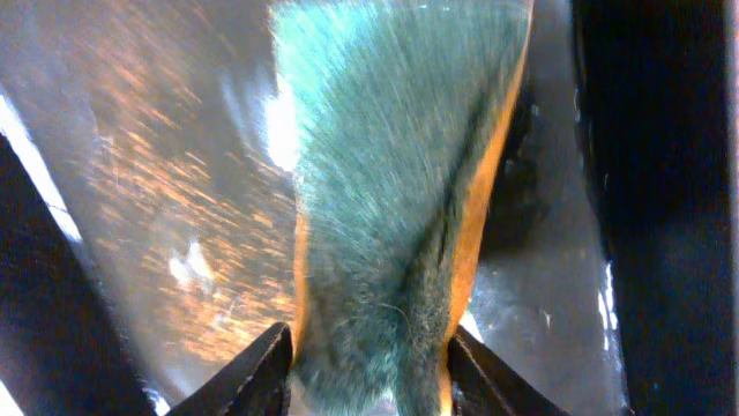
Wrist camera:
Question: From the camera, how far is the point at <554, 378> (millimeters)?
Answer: 123 millimeters or so.

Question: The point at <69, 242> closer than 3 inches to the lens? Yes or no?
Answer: no

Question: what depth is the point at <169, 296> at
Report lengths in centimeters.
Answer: The depth is 13.8 centimeters.

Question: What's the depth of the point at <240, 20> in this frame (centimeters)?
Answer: Maybe 10.3 centimeters.

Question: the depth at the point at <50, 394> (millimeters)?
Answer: Roughly 121 millimeters.

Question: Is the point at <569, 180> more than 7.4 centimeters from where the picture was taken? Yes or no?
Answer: yes

